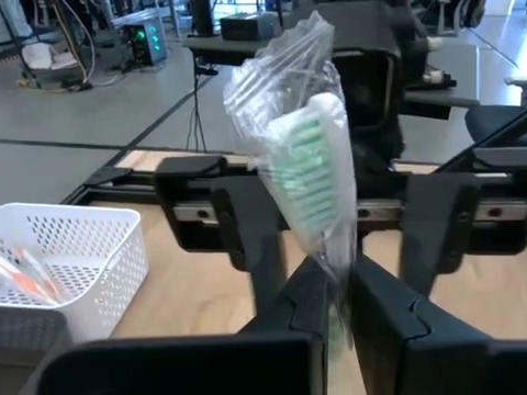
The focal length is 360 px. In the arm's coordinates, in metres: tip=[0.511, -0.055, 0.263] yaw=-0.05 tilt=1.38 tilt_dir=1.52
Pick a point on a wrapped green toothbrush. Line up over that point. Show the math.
Wrapped green toothbrush: pixel (312, 165)
Going straight down, the gripper lands at: (336, 262)
Gap right in the picture ≈ -0.008 m
Gap up in the picture ≈ -0.001 m
Picture right, in the arm's axes = (cos(yaw), sin(yaw)) = (cos(-0.05), sin(-0.05)) = (0.999, -0.050)
Picture up, in the arm's axes = (-sin(yaw), cos(yaw)) = (0.050, 0.999)
Move = gap right × picture right + gap up × picture up = -0.008 × (0.999, -0.050) + (-0.001) × (0.050, 0.999) = (-0.008, -0.001) m
New position = tip + move = (0.511, -0.055) + (-0.008, -0.001) = (0.503, -0.056) m
Length of the move = √((-0.008)² + (-0.001)²) = 0.008 m
Lined up before moving (within 0.02 m)? 0.008 < 0.02, so yes
